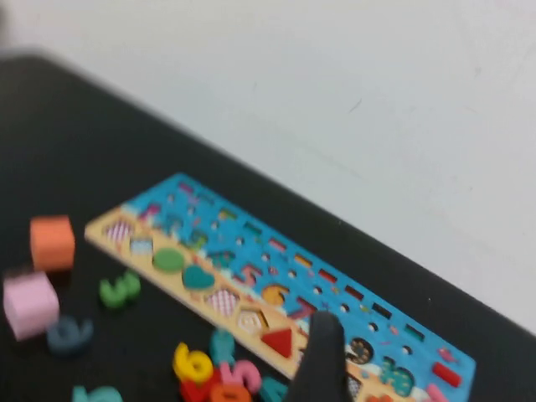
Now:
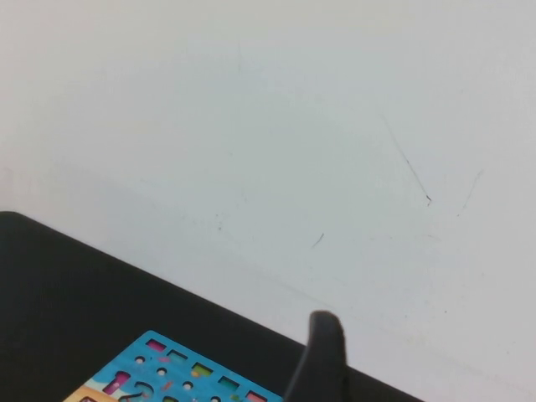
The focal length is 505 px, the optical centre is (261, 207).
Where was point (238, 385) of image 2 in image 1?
[261, 232]
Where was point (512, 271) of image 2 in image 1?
out of view
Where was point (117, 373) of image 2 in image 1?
[149, 204]
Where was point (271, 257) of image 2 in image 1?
[306, 118]
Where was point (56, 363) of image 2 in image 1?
[92, 187]
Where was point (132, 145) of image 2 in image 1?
out of view
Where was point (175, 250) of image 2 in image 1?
[208, 101]
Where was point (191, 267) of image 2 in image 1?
[222, 121]
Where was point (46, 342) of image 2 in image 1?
[81, 168]
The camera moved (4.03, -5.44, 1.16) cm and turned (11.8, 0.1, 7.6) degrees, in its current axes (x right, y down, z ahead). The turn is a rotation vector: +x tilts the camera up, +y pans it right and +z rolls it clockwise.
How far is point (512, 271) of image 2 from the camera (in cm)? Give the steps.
Match in image 1: out of view, so can't triangulate
Estimated depth ~ 58.4 cm
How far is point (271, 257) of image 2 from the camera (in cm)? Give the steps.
Match in image 1: (306, 118)
Lens distortion: small
With the camera's turn undone = (306, 118) rotated by (-11.8, -0.1, -7.6) degrees = (299, 218)
Parallax in y = 218 - 257 = -39 px
Pixels from centre = 218 - 207 = 11 px
Depth = (focal length * move down - pixels from centre * move ahead) / parallax = (505 * (-5.44) - 11 * 1.16) / (-39) = (-2747.2 - 12.76) / (-39) = -2759.96 / (-39) = 70.8 cm
